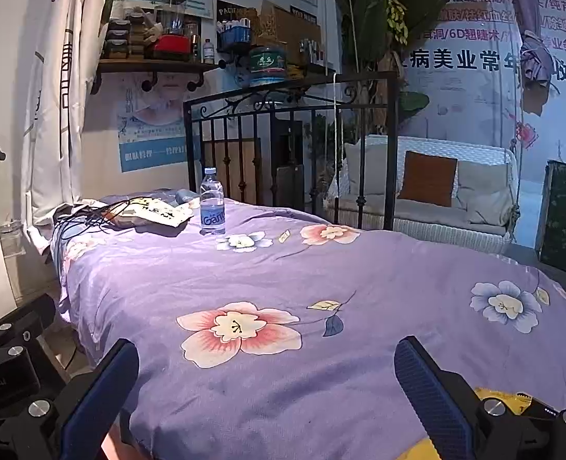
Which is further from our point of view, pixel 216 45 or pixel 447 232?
pixel 216 45

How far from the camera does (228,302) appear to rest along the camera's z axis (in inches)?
18.76

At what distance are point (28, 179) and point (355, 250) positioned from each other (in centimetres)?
127.8

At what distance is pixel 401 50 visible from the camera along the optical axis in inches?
82.31

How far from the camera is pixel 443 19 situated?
6.945 ft

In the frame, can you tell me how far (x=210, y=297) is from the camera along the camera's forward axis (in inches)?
19.16

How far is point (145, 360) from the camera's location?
351 mm

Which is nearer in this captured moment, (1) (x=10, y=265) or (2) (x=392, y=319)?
(2) (x=392, y=319)

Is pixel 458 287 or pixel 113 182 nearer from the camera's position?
pixel 458 287

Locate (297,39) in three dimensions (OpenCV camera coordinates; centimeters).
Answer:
(13.2, -160.0, 233.2)

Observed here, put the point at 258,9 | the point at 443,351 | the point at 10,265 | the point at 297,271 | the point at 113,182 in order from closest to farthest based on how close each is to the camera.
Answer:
the point at 443,351, the point at 297,271, the point at 10,265, the point at 113,182, the point at 258,9

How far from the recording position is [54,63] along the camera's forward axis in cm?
88.6

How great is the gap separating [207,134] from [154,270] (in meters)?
1.319

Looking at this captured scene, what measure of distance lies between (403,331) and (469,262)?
0.277 meters

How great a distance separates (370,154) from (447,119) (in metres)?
0.991

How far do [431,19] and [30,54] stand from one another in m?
2.820

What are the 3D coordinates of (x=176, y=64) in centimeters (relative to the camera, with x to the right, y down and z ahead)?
(-57.0, -91.7, 151.4)

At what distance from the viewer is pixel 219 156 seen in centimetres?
170.9

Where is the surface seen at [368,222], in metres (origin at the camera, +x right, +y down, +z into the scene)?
(0.467, -0.043, 1.703)

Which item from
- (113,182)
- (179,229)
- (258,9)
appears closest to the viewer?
(179,229)

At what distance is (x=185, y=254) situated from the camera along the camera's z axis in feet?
2.279

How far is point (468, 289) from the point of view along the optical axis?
482 mm

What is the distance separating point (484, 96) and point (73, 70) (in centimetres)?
279.5
